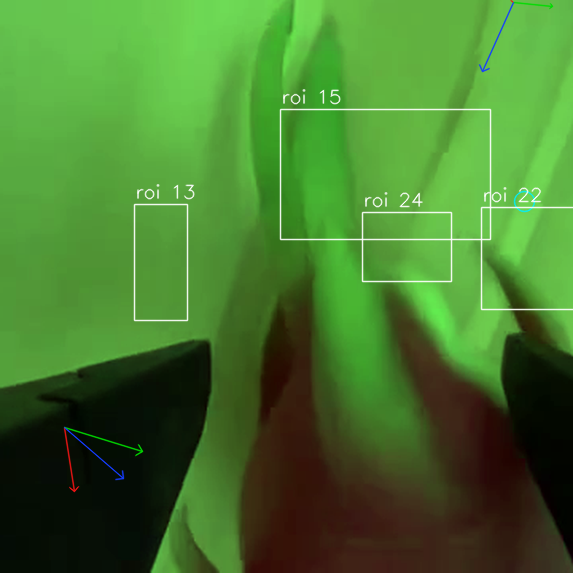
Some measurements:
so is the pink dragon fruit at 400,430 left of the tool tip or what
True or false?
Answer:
false
